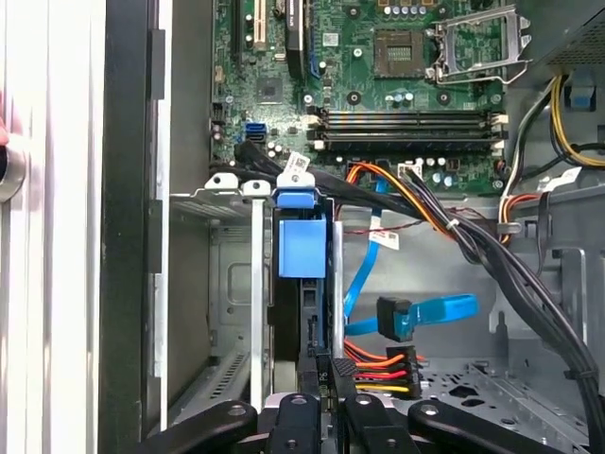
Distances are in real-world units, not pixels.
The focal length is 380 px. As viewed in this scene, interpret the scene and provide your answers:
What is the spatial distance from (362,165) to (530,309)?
144 mm

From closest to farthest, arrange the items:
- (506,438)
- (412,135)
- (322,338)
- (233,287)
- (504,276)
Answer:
(506,438) < (322,338) < (504,276) < (412,135) < (233,287)

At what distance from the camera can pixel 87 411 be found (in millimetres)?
331

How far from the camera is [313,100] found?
315mm

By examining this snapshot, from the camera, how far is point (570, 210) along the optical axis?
0.230 metres

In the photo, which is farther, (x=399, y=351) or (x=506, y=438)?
(x=399, y=351)

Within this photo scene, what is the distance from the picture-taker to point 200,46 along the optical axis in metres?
0.270

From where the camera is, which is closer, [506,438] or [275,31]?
[506,438]

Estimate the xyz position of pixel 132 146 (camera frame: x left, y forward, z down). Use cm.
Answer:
(7.1, 15.7, -3.6)

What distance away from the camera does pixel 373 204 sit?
0.840ft

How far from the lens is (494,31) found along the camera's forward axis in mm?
306

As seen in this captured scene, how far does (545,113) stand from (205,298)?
324mm

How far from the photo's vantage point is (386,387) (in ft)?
0.555

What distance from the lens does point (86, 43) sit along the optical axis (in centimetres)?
34.4

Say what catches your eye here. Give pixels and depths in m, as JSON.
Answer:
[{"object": "disk", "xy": [302, 312], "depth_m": 0.175}, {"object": "drive cage", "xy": [227, 284], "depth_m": 0.325}]

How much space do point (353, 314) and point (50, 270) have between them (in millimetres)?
275

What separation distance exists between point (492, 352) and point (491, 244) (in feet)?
0.434

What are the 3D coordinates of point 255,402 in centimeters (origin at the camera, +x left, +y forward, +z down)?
(2.0, 17.1, 7.8)
